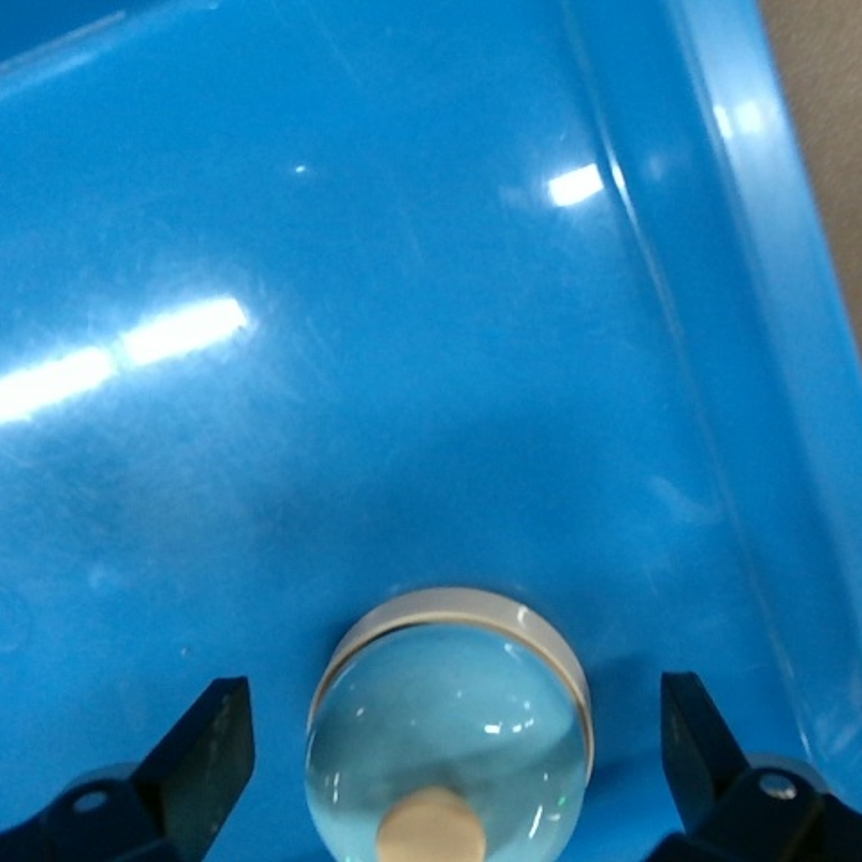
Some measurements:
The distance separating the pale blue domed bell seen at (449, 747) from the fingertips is 1.4 inches.
